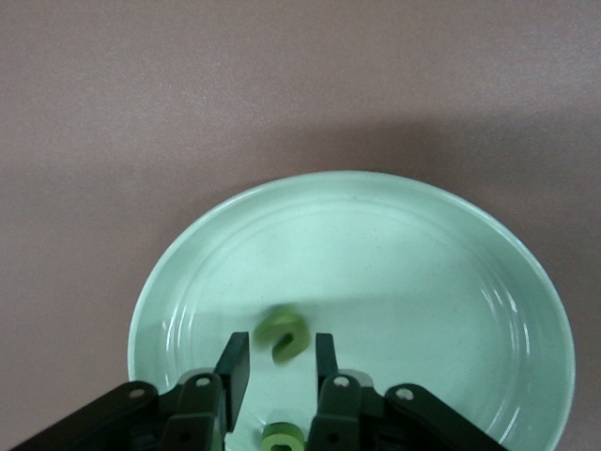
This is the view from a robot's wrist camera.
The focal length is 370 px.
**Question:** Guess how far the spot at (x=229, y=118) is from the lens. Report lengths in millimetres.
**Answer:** About 164mm.

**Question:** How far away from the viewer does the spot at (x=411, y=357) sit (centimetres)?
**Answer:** It's about 18.4cm away.

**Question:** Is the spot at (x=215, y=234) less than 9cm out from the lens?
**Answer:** nope

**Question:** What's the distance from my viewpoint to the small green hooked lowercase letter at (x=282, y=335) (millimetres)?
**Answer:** The depth is 181mm.

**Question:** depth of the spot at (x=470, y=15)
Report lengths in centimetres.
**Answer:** Approximately 14.8cm.

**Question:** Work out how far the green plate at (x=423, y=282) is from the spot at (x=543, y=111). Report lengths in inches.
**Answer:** 3.6in or so.

